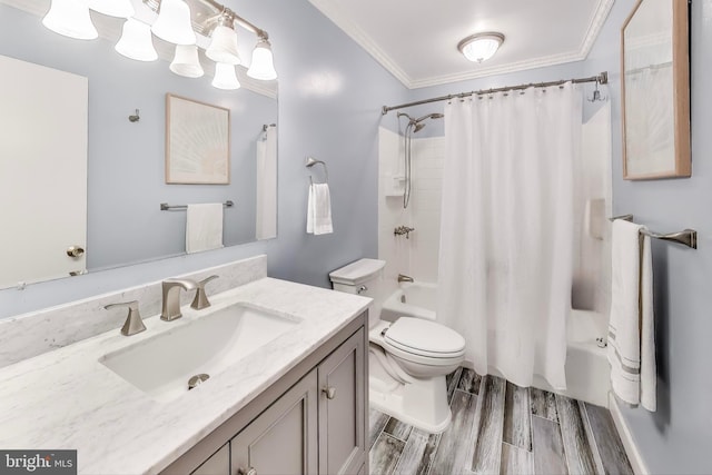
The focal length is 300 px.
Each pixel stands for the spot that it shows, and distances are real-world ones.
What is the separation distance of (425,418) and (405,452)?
0.74ft

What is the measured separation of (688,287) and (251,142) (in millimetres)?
1633

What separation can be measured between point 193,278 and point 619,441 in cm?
220

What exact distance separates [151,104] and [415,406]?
1.88m

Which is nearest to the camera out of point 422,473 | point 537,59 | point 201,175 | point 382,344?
point 201,175

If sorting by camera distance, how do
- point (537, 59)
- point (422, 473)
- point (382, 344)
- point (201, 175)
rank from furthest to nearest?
1. point (537, 59)
2. point (382, 344)
3. point (422, 473)
4. point (201, 175)

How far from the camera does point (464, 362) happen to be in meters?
2.22

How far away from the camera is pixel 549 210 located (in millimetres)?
1894

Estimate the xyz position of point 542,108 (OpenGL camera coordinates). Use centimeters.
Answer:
(115, 80, -188)

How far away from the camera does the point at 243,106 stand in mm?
1312

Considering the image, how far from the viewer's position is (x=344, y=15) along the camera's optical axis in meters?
1.92

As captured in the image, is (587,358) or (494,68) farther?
(494,68)

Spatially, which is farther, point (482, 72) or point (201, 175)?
point (482, 72)

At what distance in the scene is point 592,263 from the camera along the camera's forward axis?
7.32 feet

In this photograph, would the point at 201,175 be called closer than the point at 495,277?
Yes

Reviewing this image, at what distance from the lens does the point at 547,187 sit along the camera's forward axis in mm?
1893

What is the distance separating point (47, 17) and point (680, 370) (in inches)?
81.0

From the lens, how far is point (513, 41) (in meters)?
2.27

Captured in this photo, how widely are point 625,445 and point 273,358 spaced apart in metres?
1.85

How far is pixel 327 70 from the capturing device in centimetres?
185

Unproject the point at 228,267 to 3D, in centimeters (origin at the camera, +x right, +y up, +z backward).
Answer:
(-53, -13, -127)

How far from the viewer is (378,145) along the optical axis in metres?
2.51

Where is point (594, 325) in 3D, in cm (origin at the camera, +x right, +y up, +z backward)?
(167, -61, -212)
